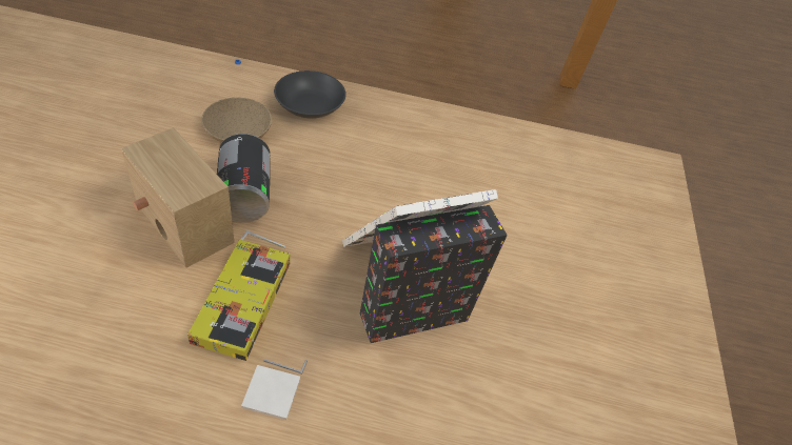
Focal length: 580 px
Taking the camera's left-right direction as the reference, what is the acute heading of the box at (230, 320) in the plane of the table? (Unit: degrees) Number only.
77

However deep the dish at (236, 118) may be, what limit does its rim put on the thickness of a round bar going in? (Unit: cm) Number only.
11

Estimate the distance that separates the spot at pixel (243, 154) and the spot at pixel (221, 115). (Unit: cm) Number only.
19

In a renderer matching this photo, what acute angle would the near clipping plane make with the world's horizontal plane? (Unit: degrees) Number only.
42

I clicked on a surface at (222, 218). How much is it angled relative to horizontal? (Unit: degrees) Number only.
90

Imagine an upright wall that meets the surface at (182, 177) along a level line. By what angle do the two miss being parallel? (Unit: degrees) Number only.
90

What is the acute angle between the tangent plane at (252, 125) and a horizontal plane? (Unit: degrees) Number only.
0

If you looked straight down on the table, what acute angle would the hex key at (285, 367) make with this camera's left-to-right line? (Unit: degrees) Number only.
14

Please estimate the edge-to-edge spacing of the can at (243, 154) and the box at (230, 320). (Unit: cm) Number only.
5

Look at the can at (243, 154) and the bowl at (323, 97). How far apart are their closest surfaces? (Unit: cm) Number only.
11

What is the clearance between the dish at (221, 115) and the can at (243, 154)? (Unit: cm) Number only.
4

